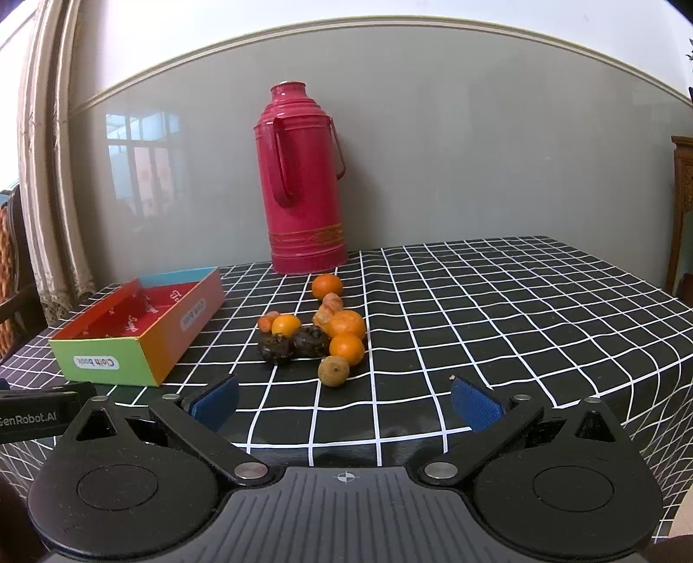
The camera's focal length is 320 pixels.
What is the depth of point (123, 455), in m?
0.052
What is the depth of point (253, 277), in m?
0.584
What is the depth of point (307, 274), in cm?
56.3
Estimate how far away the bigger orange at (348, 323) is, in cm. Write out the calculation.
Real size ≈ 3.7 cm
Opposite edges: (327, 322), (365, 325)
Size in the image = sqrt((365 - 327)^2 + (325 - 322)^2) = 38 px
Depth = focal length * real size / size in the image = 320 * 3.7 / 38 = 31.2 cm
